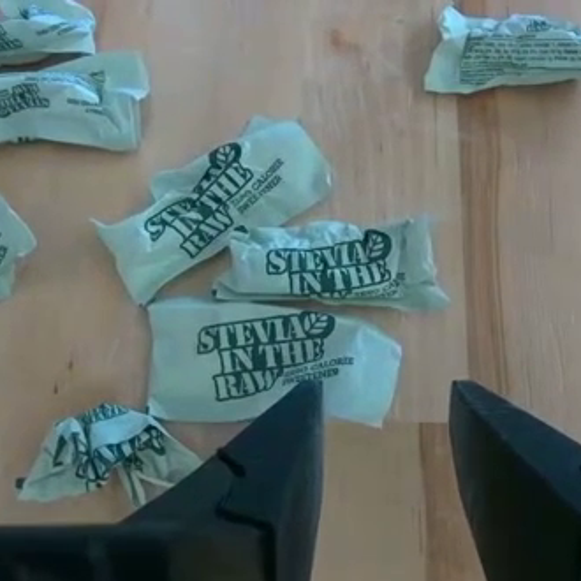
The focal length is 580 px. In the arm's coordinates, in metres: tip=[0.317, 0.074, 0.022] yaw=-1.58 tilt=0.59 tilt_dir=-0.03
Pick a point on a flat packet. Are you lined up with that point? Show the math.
Flat packet: at (273, 358)
Going straight down, the gripper lands at: (391, 416)
Gap right in the picture ≈ -0.027 m
Gap up in the picture ≈ 0.014 m
Picture right, in the arm's axes = (cos(yaw), sin(yaw)) = (cos(-1.58), sin(-1.58)) = (-0.009, -1.000)
Picture up, in the arm's axes = (-sin(yaw), cos(yaw)) = (1.000, -0.009)
Move = gap right * picture right + gap up * picture up = -0.027 * (-0.009, -1.000) + 0.014 * (1.000, -0.009) = (0.014, 0.027) m
Target = tip + move = (0.317, 0.074) + (0.014, 0.027) = (0.331, 0.101) m
Length of the move = sqrt(0.014^2 + 0.027^2) = 0.030 m
Lined up (within 0.02 m)? 0.030 >= 0.02, so no
